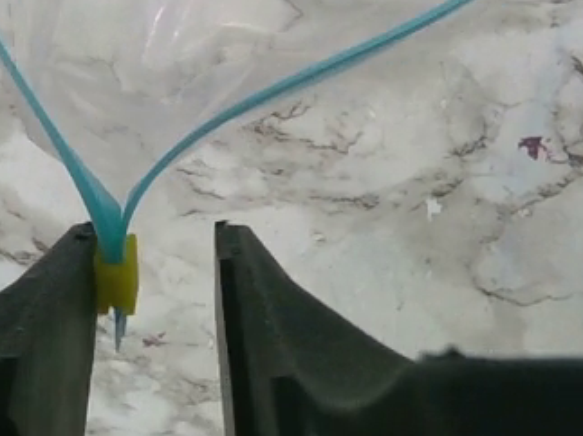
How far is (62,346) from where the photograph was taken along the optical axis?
0.094m

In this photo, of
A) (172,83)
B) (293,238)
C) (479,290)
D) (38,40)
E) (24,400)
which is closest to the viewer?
(24,400)

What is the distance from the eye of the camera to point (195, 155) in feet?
1.156

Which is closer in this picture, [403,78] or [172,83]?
[403,78]

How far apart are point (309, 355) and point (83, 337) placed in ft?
0.148

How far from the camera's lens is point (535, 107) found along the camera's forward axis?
11.63 inches

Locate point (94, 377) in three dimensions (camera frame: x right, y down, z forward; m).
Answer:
(-0.105, 0.085, 0.373)

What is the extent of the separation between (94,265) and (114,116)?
0.835ft

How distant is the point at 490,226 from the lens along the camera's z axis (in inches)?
11.88

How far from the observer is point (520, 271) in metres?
0.298

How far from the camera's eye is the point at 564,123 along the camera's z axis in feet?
0.957

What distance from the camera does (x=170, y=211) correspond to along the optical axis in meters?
0.358

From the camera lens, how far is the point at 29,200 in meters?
0.392

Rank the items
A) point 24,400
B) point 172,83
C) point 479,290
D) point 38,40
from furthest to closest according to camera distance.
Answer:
point 38,40
point 172,83
point 479,290
point 24,400

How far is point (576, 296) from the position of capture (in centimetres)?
29.0

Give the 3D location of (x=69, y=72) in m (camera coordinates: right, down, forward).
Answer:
(-0.124, -0.081, 0.380)

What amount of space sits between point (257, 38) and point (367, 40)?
55 millimetres

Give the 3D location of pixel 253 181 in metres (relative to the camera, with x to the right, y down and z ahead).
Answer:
(-0.019, -0.018, 0.340)

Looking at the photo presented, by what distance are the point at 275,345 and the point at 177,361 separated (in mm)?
281

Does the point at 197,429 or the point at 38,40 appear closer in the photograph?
the point at 197,429

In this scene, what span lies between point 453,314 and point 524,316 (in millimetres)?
27

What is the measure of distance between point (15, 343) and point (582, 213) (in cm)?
25.2

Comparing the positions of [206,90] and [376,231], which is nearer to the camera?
[376,231]
